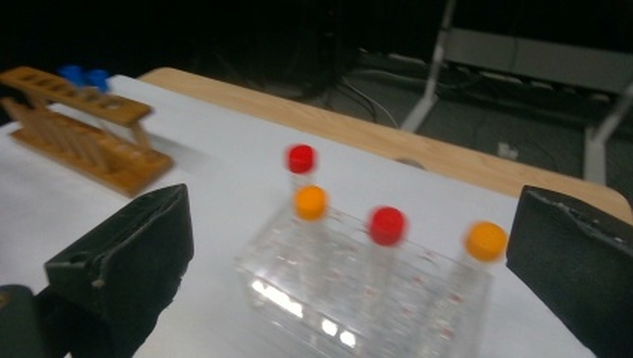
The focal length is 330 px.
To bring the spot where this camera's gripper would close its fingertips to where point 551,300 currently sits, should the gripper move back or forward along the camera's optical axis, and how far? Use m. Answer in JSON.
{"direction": "back", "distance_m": 0.039}

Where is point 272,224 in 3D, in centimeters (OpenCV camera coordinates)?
(-3.3, 3.5, 24.4)

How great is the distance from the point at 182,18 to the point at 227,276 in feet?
4.851

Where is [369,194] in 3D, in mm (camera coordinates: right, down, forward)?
(60, 18, 367)

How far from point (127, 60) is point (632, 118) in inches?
89.26

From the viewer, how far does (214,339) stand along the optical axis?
0.827 ft

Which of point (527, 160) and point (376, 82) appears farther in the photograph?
point (376, 82)

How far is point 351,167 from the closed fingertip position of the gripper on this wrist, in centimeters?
29.3

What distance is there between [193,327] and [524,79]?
2153 millimetres

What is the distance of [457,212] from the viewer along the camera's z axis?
0.345m

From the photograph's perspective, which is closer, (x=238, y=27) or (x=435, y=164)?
(x=435, y=164)

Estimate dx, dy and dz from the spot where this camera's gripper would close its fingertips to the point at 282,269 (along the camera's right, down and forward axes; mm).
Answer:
(-31, 55, 106)

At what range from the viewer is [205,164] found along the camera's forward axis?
0.409m

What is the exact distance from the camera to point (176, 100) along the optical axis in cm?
53.2

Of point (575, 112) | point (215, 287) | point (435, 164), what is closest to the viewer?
point (215, 287)

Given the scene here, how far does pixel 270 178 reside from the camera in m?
0.390

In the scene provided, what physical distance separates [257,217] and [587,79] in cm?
161.1

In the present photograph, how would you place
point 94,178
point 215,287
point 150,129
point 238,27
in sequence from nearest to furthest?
point 215,287
point 94,178
point 150,129
point 238,27

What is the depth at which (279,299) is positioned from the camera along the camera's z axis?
0.750 feet

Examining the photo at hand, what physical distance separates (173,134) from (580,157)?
161.1 centimetres

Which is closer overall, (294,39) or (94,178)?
(94,178)

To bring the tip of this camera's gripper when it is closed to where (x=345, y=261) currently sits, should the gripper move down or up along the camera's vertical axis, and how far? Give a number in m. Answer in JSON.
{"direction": "down", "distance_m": 0.051}

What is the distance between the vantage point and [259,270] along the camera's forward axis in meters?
0.218

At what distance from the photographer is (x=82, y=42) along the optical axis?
3.280ft

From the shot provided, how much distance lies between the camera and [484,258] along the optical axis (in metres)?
0.172

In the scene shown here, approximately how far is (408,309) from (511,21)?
6.209 ft

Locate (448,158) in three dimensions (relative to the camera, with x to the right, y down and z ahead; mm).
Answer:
(181, -27, 444)
